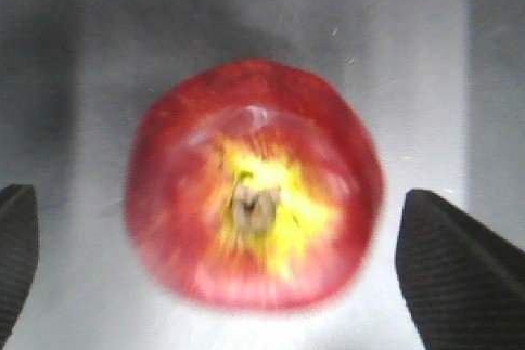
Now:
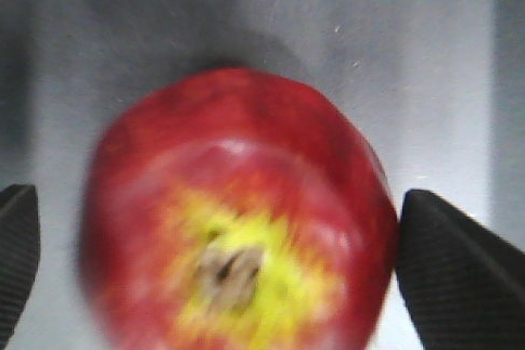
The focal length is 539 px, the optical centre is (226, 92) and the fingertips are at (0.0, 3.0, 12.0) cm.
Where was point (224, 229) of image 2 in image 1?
[252, 172]
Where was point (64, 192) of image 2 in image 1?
[103, 168]
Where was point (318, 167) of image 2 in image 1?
[325, 129]
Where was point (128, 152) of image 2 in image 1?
[175, 116]
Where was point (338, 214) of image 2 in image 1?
[340, 164]
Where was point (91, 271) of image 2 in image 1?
[138, 210]
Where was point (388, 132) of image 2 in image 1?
[378, 120]
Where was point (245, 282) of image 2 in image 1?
[268, 212]
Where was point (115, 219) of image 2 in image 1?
[166, 163]
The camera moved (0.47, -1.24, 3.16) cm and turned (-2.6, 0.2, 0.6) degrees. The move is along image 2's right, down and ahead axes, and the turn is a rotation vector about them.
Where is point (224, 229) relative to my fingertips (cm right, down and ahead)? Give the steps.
Same point in image 1: (252, 172)
Lens distortion: small
Without the rotation = (252, 172) rotated by (2.6, -0.2, -0.6) degrees = (251, 147)
Disparity in y = 147 - 229 = -82 px
Pixels from centre = 147 - 92 = 55 px
Depth = (focal length * move down - pixels from centre * move ahead) / disparity = (539 * (-1.24) - 55 * 3.16) / (-82) = (-668.36 - 173.8) / (-82) = -842.16 / (-82) = 10.3 cm
Right of the camera = (x - centre x) * depth / focal length = (224 - 226) * 10.3 / 539 = 0.0 cm
Down from the camera = (y - centre y) * depth / focal length = (229 - 92) * 10.3 / 539 = 2.6 cm
Offset = (right, down, depth) - fingertips = (0.0, 2.6, 10.3) - (0.0, 3.0, 12.0) = (0.0, -0.4, -1.7) cm
Is that point where the fingertips would close? yes
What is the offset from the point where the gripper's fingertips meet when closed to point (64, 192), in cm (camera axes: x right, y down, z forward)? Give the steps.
Same point in image 1: (103, 168)
Lens distortion: small
Without the rotation = (103, 168) rotated by (2.6, -0.2, -0.6) degrees = (102, 145)
Disparity in y = 145 - 192 = -47 px
Pixels from centre = 145 - 92 = 53 px
Depth = (focal length * move down - pixels from centre * move ahead) / disparity = (539 * (-1.24) - 53 * 3.16) / (-47) = (-668.36 - 167.48) / (-47) = -835.84 / (-47) = 17.8 cm
Right of the camera = (x - centre x) * depth / focal length = (64 - 226) * 17.8 / 539 = -5.3 cm
Down from the camera = (y - centre y) * depth / focal length = (192 - 92) * 17.8 / 539 = 3.3 cm
Offset = (right, down, depth) - fingertips = (-5.3, 3.3, 17.8) - (0.0, 3.0, 12.0) = (-5.3, 0.3, 5.8) cm
Is that point where the fingertips would close? no
